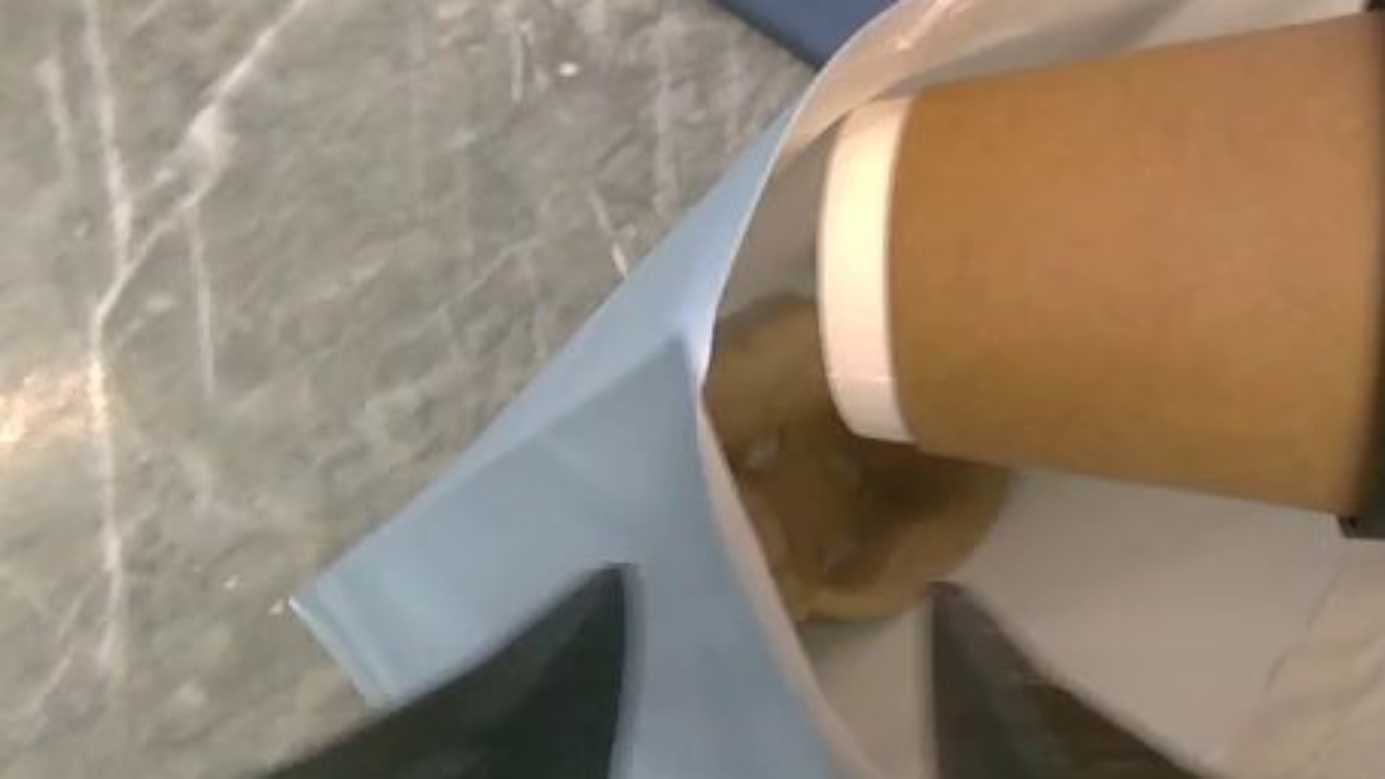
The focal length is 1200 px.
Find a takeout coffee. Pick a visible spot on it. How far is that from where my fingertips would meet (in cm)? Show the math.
Where the fingertips would meet: pixel (776, 599), depth ≈ 14.9 cm
Takeout coffee: pixel (1237, 266), depth ≈ 16.6 cm
Forward = object depth - fingertip depth = 16.6 - 14.9 = 1.7 cm
Right of the fingertips ≈ 6.4 cm
Down from the fingertips ≈ -4.4 cm
Total distance = √(forward² + right² + down²) = √(1.7² + 6.4² + (-4.4)²) = 8.0 cm
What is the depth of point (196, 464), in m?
0.361
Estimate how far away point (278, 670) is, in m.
0.367
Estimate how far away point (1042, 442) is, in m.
0.195
